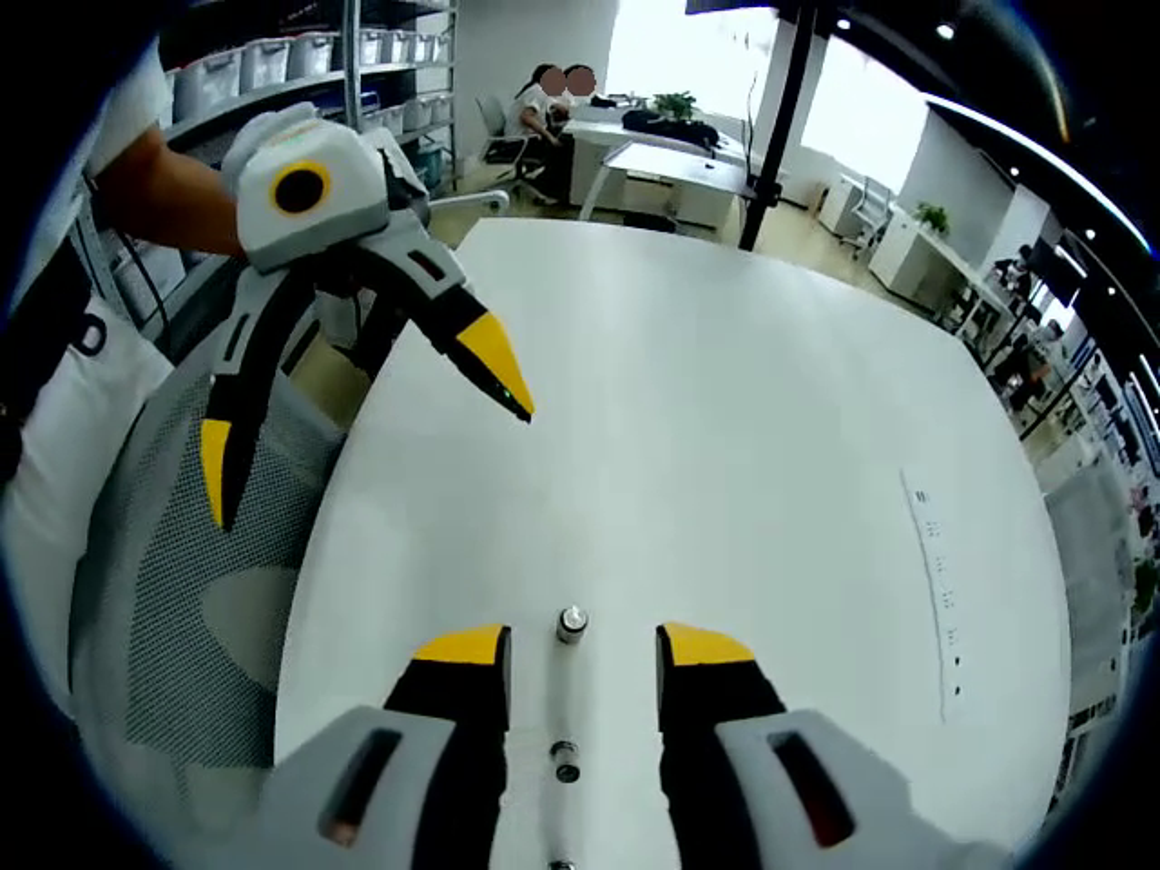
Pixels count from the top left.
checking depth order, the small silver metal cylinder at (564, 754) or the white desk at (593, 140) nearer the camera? The small silver metal cylinder is nearer.
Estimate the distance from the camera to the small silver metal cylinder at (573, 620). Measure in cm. That's 17.8 cm.
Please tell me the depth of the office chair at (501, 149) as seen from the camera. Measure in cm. 204.4 cm from the camera.
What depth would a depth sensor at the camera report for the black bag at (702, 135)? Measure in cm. Approximately 145.9 cm.
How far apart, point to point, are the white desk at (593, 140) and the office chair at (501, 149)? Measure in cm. Somewhere around 106.9 cm.
